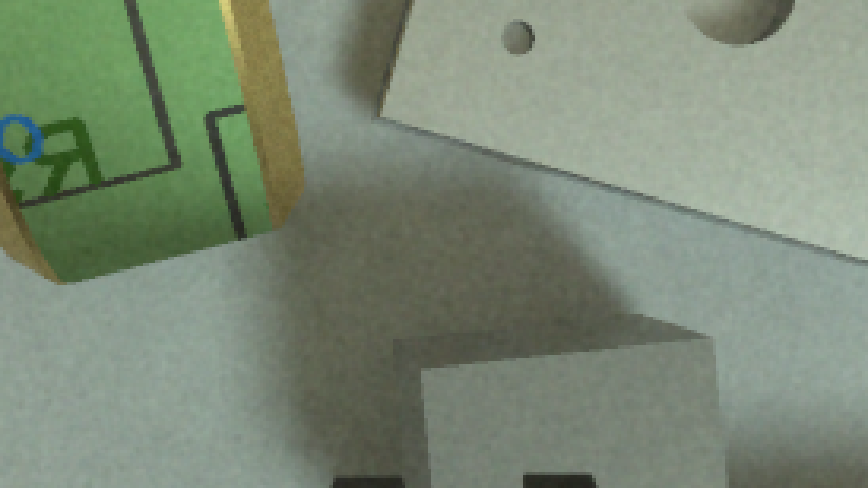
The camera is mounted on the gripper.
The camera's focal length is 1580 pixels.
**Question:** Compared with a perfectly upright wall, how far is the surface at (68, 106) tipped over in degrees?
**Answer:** 57

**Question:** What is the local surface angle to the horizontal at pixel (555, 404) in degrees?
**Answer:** 0

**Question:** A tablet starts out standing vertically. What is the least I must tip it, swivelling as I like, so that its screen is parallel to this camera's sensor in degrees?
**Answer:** 83

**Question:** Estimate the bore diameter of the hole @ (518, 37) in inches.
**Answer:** 0.2

